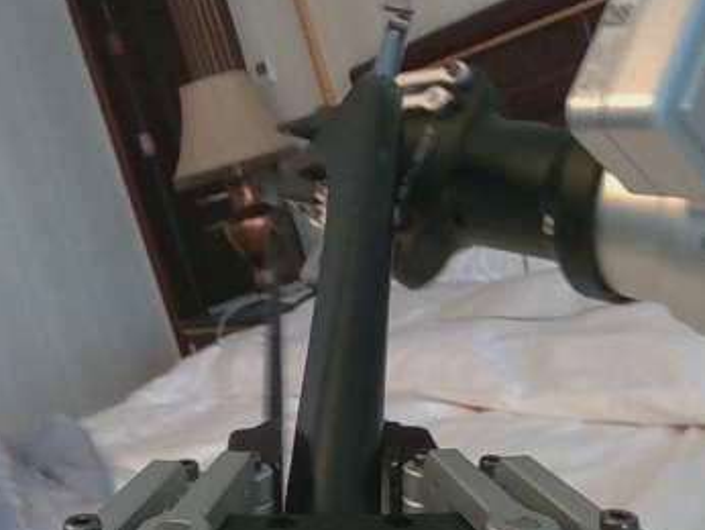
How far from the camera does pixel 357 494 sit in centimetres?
17.8

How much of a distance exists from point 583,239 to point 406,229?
77mm

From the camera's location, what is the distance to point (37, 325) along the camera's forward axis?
3.302 m

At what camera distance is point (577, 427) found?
83.8cm

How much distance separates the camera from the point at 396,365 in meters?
1.110

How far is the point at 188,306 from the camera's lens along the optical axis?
3.628 metres

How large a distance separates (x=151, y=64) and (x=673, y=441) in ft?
10.677

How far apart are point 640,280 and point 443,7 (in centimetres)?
200.9

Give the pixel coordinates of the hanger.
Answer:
(339,314)

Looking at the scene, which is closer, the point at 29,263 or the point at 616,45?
the point at 616,45

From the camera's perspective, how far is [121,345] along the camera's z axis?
353.5cm

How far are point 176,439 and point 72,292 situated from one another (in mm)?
2392

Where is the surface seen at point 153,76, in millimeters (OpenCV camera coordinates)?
(-905, -855, 3588)

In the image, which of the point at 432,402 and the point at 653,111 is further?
the point at 432,402

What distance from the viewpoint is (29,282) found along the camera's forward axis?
3304 millimetres

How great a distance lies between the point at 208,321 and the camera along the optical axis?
2.461m

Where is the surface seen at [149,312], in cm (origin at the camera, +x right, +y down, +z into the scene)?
(-93.7, 22.3, 364.4)

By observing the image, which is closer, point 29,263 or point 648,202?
point 648,202
